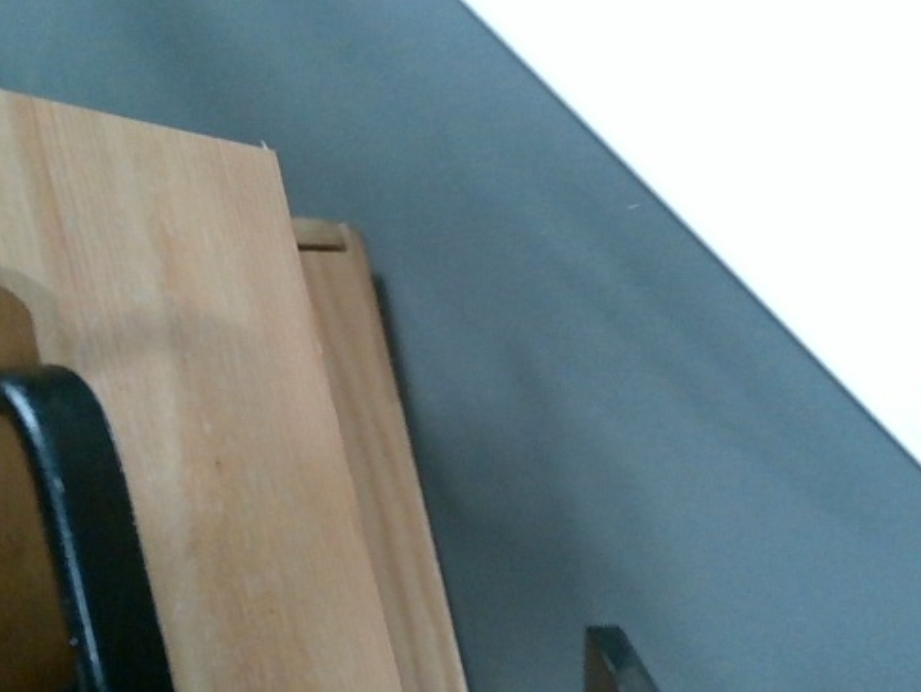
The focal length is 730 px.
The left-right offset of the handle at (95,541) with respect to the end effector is 4 cm to the left.
